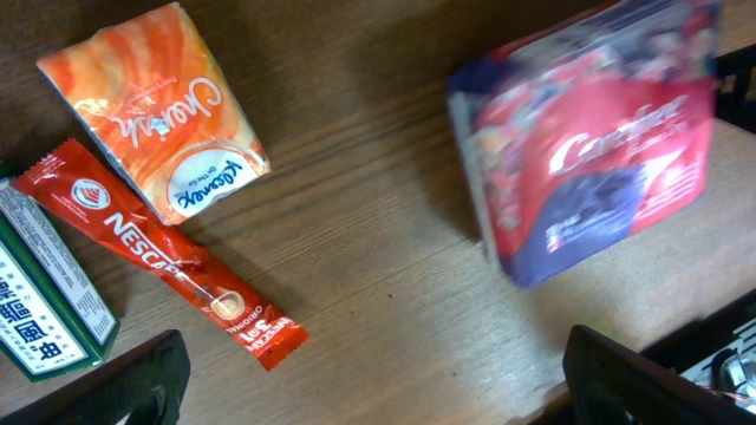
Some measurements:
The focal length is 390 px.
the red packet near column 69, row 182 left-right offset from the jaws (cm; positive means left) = +12.9
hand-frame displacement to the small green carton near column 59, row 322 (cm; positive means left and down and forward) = (+13.9, +4.4, +5.7)
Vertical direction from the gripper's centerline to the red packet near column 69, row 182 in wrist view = up
